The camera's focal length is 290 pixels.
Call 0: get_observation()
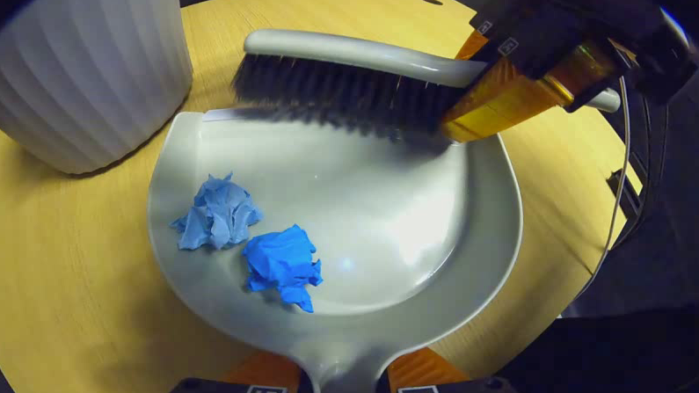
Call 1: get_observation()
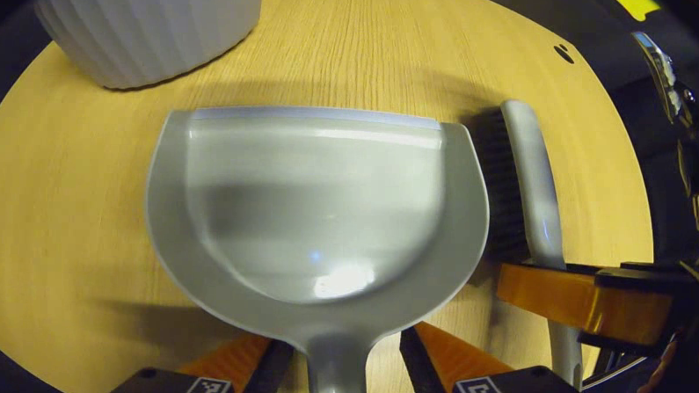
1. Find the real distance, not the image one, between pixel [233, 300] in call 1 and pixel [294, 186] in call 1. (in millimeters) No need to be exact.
75 millimeters
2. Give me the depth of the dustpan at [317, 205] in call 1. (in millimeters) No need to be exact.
It's about 152 millimeters away.
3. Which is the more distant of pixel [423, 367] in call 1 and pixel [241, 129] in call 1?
The farther one is pixel [241, 129] in call 1.
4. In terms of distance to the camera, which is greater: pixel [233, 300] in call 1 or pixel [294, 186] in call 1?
It's pixel [294, 186] in call 1.
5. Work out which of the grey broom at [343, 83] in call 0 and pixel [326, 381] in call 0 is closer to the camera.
It's pixel [326, 381] in call 0.
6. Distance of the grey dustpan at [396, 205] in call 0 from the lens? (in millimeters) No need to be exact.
I'd say 162 millimeters.
